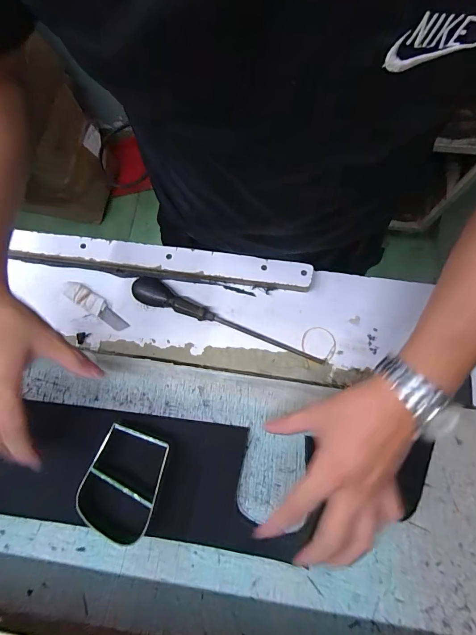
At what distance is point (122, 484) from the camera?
13.46 inches

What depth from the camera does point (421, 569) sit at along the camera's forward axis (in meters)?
0.351

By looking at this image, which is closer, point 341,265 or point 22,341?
point 22,341

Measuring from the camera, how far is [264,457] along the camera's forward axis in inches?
15.16

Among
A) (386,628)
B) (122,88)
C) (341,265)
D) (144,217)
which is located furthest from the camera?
(144,217)

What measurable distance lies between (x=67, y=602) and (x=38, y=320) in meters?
0.302

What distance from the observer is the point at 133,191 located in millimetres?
1718

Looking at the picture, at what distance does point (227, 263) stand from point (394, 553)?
0.390m

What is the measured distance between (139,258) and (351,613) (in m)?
0.487

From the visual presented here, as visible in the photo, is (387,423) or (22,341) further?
(22,341)

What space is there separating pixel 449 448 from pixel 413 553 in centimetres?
11.9

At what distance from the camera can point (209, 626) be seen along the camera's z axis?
1.132ft

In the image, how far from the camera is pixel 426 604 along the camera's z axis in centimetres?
34.3

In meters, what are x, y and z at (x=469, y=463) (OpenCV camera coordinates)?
(0.266, 0.167, 0.378)

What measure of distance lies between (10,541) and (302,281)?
462 mm

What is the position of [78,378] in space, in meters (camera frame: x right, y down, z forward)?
(-0.201, 0.077, 0.415)

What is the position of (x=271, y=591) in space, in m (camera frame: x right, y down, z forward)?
(0.036, 0.292, 0.351)

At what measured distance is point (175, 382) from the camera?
409 millimetres

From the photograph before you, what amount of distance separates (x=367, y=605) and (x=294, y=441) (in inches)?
6.92

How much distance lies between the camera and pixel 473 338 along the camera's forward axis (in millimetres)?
258

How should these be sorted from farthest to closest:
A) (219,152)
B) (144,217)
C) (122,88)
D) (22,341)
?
(144,217), (22,341), (219,152), (122,88)

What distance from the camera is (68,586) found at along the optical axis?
35.6cm

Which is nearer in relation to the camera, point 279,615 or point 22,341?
point 22,341
